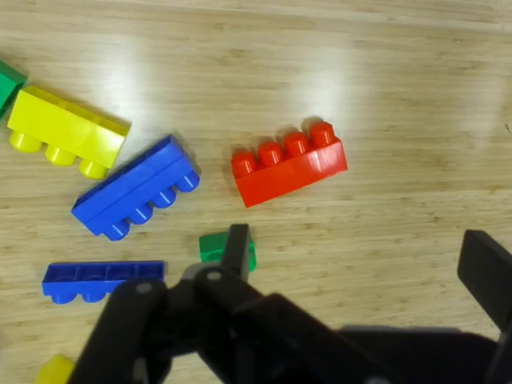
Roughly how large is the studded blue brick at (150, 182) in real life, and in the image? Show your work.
True span: about 12.9 cm
Endpoints: (86, 228), (188, 157)
Span in pixels = sqrt((188 - 86)^2 + (228 - 157)^2) = 124 px
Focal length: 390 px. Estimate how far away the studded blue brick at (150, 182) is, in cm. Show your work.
Depth = focal length * true span / span in pixels = 390 * 12.9 / 124 = 40.6 cm
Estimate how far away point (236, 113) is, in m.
0.433
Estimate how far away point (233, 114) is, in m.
0.433
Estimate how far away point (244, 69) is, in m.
0.416
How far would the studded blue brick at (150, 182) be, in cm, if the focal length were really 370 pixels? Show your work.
Depth = focal length * true span / span in pixels = 370 * 12.9 / 124 = 38.5 cm
